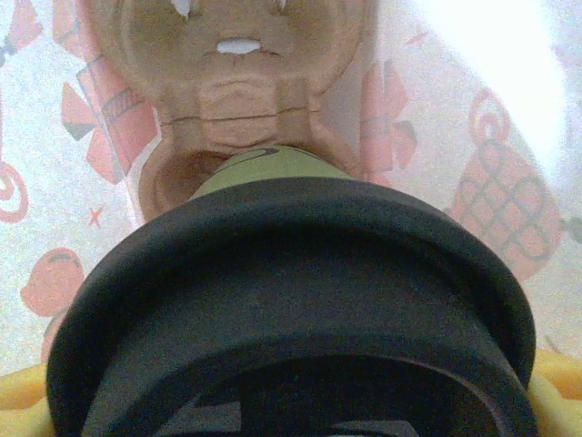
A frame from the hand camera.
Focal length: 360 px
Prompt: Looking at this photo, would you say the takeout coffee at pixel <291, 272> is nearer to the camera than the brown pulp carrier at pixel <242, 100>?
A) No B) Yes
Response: B

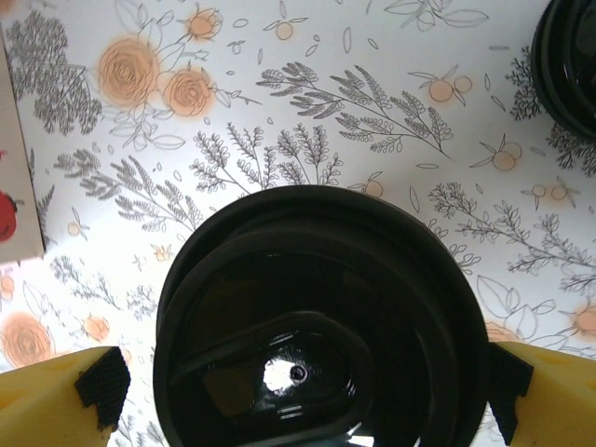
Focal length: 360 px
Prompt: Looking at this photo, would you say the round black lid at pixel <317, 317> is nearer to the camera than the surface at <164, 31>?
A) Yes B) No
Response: A

